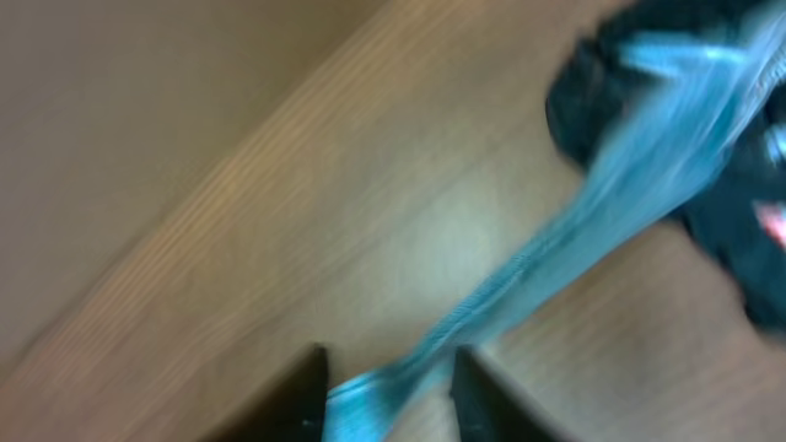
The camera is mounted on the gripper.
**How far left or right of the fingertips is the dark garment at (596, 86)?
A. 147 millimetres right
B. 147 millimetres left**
A. 147 millimetres right

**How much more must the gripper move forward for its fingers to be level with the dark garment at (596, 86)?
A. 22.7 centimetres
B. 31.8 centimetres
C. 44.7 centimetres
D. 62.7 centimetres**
A. 22.7 centimetres

